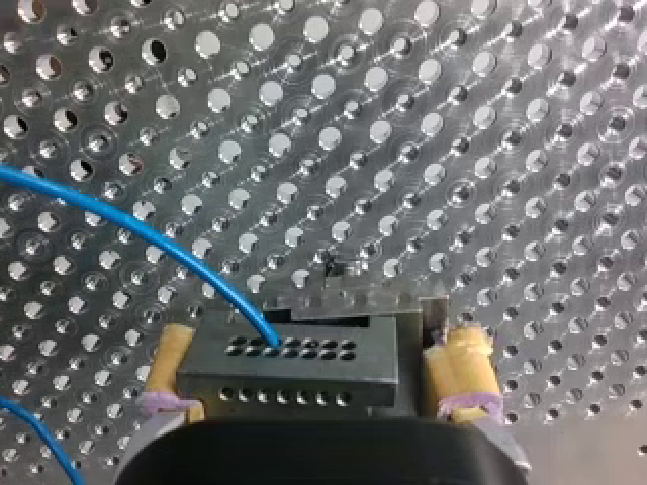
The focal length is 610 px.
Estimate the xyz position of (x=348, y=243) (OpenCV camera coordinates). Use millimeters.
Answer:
(11, 0, 260)

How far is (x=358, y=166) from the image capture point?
0.812 feet

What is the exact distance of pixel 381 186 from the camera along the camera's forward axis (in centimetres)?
25.1

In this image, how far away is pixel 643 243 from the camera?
26.4cm

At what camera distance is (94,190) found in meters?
0.249

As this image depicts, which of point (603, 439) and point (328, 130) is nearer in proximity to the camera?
point (328, 130)

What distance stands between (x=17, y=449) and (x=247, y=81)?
0.708 feet

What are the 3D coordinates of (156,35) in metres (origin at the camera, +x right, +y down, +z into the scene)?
(-0.062, -0.077, 0.228)

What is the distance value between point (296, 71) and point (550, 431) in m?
0.213

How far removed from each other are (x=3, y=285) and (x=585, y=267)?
25.4cm

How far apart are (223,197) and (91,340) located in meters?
0.094

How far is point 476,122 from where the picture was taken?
0.241 metres

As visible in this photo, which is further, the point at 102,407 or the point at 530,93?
the point at 102,407

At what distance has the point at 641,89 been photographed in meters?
0.236

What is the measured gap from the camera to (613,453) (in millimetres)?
310

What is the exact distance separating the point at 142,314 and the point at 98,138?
0.079 metres

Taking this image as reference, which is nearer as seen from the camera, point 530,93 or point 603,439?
point 530,93

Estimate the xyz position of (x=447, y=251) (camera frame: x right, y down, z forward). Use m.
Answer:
(0.054, 0.004, 0.263)

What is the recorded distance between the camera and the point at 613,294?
0.274m

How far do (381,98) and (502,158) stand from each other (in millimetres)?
56

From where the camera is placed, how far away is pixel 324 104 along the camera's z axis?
23.7cm
